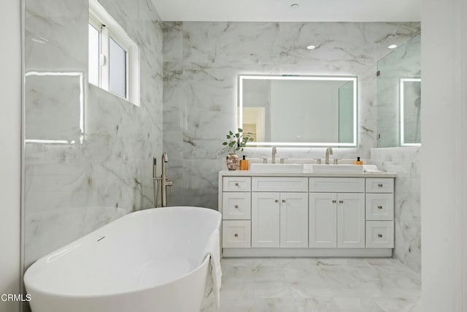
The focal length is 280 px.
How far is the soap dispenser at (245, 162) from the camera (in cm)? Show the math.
Edges: (244, 155), (244, 170)
Physical size: about 17.8 cm
Size in the image = 170 - 155 = 15 px
Distance = focal length * physical size / size in the image = 280 * 17.8 / 15 = 332.3 cm
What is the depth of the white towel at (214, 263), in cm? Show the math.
Edges: (214, 230), (217, 309)
Physical size: about 37.3 cm
Size in the image = sqrt((217 - 214)^2 + (309 - 230)^2) = 79 px
Distance = focal length * physical size / size in the image = 280 * 37.3 / 79 = 132.2 cm
